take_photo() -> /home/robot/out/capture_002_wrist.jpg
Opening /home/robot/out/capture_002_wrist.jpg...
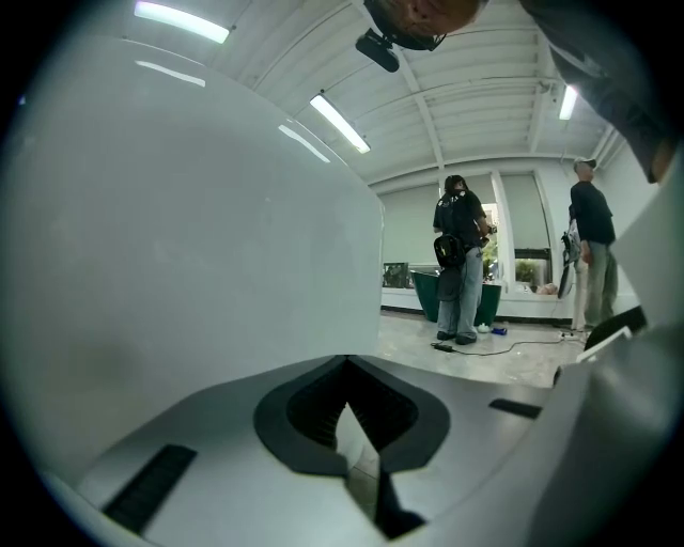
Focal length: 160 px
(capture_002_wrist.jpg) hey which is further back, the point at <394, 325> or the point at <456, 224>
Between the point at <394, 325> and the point at <456, 224>, the more distant from the lens is the point at <394, 325>.
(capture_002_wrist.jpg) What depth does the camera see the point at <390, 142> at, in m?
Seen from the camera, the point at <390, 142> lies at a depth of 2.31 m.
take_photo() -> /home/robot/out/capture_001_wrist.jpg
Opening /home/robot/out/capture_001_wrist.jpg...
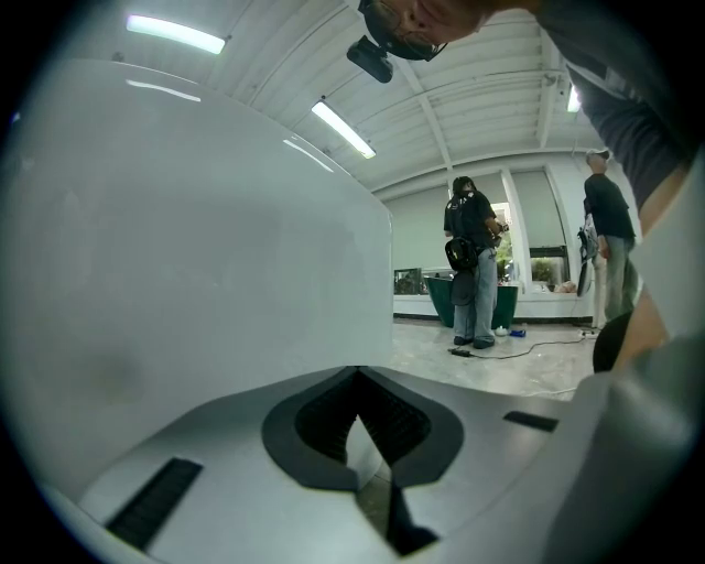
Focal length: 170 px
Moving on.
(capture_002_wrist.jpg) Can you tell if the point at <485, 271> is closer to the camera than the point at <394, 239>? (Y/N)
Y.
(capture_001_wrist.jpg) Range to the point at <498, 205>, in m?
The distance from the camera to the point at <498, 205> is 2.19 m.
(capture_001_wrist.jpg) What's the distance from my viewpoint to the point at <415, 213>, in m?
The point at <415, 213> lies at roughly 3.15 m from the camera.
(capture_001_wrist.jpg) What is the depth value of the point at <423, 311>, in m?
The camera sees the point at <423, 311> at a depth of 2.77 m.
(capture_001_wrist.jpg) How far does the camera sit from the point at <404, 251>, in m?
From where the picture was taken, the point at <404, 251> is about 3.27 m away.
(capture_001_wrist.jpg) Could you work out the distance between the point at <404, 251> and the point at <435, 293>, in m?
Between the point at <404, 251> and the point at <435, 293>, the distance is 1.40 m.
